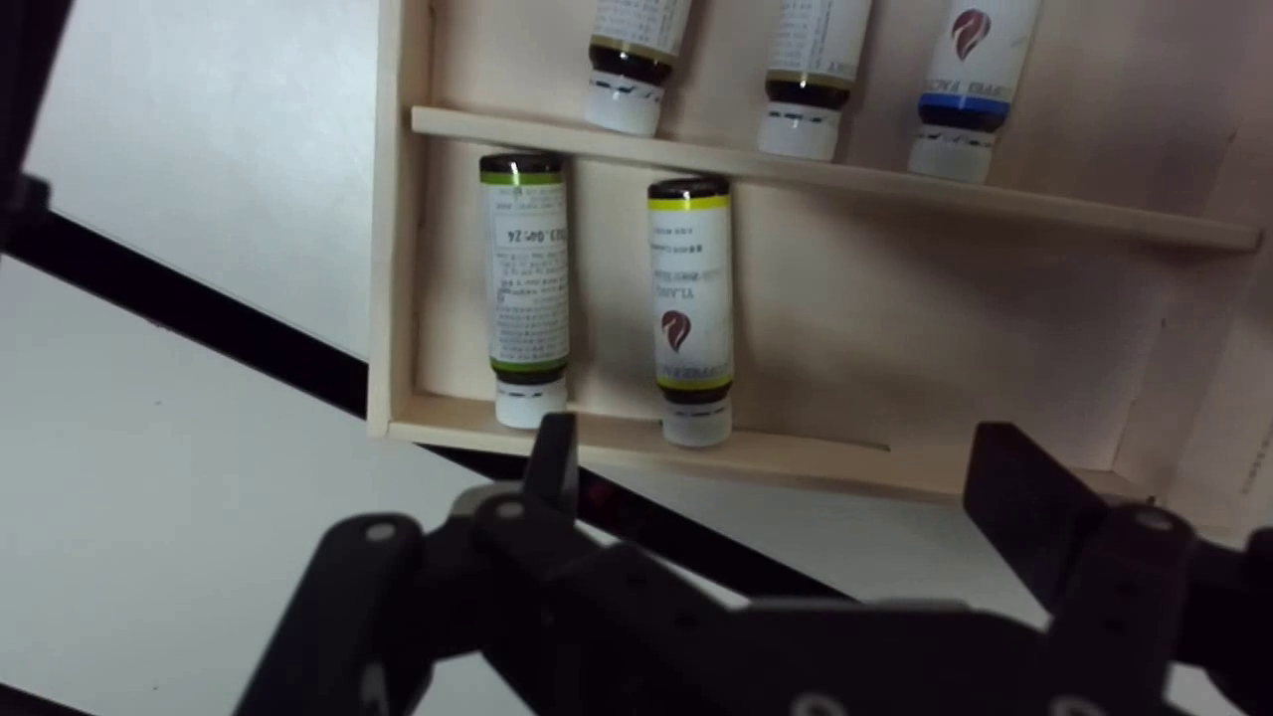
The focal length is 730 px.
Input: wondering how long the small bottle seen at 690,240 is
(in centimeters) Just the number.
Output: 8
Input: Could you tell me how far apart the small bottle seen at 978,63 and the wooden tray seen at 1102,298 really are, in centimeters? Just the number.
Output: 10
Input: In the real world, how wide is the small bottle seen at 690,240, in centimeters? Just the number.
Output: 2
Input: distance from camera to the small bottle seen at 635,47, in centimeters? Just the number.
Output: 19
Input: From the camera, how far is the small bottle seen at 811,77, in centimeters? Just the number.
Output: 19
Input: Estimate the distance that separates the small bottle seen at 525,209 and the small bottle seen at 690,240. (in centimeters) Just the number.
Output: 5
